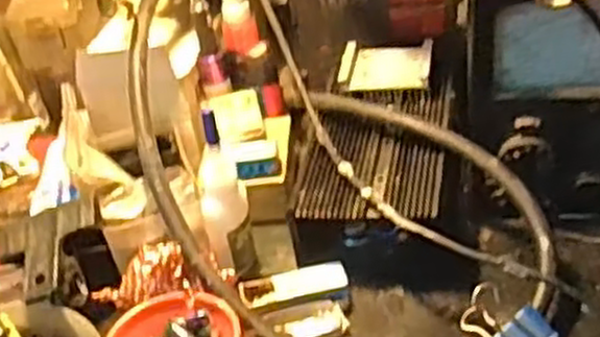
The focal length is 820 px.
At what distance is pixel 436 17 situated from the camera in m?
0.642

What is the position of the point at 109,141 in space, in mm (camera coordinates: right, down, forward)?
(-143, -20, 619)

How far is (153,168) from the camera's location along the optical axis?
516 millimetres

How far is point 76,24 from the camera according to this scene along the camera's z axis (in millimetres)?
651

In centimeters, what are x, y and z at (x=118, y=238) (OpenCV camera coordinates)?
(-11.8, 4.6, 53.5)

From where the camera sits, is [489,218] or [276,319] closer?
[276,319]

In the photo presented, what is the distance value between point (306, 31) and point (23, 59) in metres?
0.224

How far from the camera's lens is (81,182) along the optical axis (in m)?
0.526

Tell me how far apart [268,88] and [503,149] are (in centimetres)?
19.4

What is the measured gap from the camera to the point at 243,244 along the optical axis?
0.547 m

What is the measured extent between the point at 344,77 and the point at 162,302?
22.6 cm

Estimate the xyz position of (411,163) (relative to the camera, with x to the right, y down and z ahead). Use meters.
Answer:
(0.074, -0.003, 0.542)

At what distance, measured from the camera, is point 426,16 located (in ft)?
2.115

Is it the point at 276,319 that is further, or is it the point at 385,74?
the point at 385,74

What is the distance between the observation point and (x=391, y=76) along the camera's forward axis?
23.70 inches

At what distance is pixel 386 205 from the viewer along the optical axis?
1.649 feet

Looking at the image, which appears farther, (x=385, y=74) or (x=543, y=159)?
(x=385, y=74)

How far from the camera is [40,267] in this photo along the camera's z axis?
0.509 meters

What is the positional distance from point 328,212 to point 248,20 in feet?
0.588

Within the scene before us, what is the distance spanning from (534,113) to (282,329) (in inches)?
8.42

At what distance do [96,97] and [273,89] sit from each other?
0.438ft
